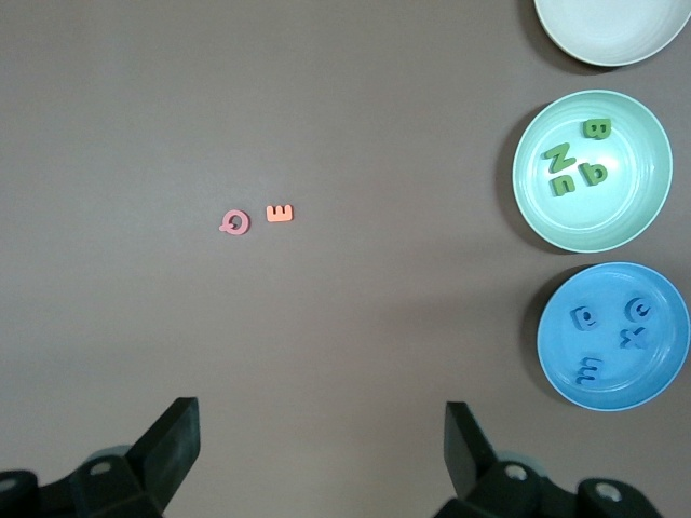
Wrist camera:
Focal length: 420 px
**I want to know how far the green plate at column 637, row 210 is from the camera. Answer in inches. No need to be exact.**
Its depth is about 21 inches.

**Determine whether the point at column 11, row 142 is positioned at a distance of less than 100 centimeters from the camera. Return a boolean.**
True

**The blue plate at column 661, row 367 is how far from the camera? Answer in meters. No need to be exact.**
About 0.55 meters from the camera.

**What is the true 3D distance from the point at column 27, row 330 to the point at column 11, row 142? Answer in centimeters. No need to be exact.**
Somewhere around 25 centimeters.

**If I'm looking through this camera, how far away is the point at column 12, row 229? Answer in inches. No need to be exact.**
22 inches, roughly.

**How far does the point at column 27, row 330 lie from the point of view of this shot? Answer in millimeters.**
Roughly 562 millimeters.

